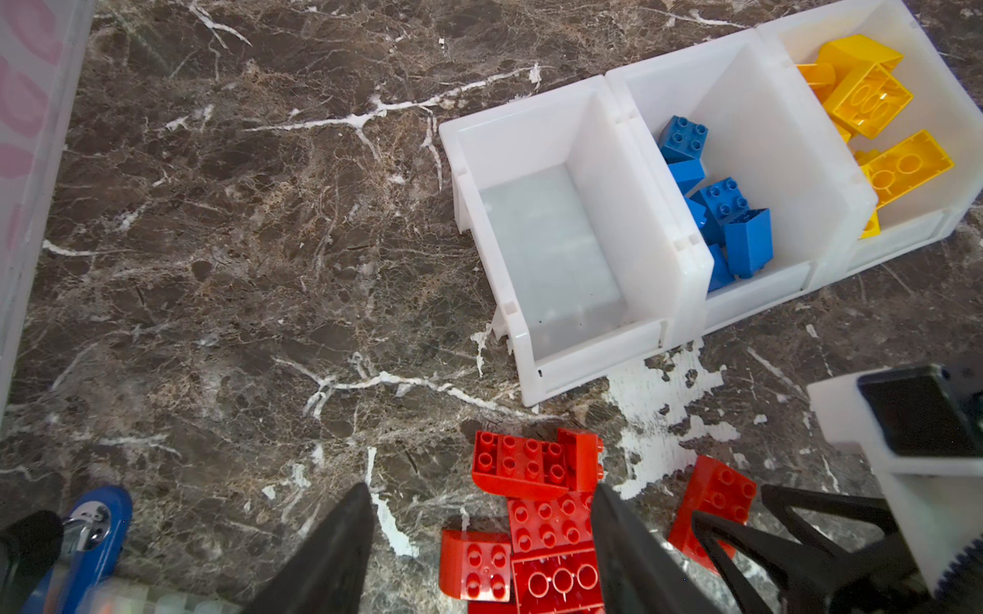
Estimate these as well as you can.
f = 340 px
* **TCP delta to the blue lego @ (x=681, y=141) (mm):** right by 169 / up by 73 / forward by 253
* **TCP lateral offset to the blue brick @ (x=687, y=171) (mm):** right by 164
* **the yellow brick @ (x=889, y=167) above/below tool axis (wrist cam) (mm):** up by 59
* **lateral gap to the yellow brick @ (x=889, y=167) (mm):** right by 307
